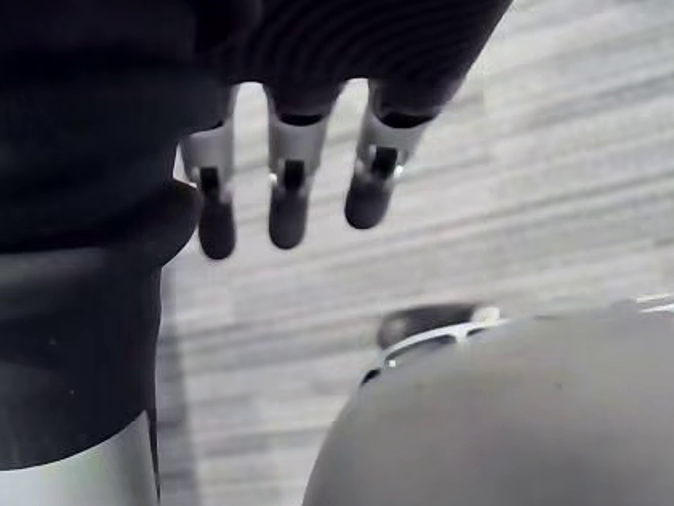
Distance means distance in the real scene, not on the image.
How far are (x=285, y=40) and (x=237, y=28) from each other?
0.014 m

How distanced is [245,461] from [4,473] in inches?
22.43

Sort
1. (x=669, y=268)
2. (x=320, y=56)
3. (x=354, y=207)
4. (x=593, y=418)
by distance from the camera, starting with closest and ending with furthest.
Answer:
1. (x=320, y=56)
2. (x=593, y=418)
3. (x=354, y=207)
4. (x=669, y=268)

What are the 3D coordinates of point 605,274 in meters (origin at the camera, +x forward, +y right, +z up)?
(0.548, 0.272, -0.024)

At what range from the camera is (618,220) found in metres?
0.554

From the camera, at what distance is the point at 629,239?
55.1cm

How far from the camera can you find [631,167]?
56.1 centimetres

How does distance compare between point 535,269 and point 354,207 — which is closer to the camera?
point 354,207

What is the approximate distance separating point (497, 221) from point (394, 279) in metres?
0.123

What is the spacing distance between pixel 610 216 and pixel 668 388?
46.8cm

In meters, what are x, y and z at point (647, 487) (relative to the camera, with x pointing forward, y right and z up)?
(0.109, 0.066, -0.050)

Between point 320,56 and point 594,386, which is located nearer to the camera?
point 320,56

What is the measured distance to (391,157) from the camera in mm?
147

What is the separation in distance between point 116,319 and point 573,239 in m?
0.568

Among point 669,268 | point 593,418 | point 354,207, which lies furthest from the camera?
point 669,268

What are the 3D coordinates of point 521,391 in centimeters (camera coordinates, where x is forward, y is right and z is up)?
(19.6, 7.0, -5.4)

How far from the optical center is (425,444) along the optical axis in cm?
18.0

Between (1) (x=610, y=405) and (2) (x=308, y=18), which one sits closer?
(2) (x=308, y=18)

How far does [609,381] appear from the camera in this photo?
139 millimetres

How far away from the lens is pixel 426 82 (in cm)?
10.3

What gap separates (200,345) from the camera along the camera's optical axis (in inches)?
23.57

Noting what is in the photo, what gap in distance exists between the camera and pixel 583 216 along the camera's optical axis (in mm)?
558

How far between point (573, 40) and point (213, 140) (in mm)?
576
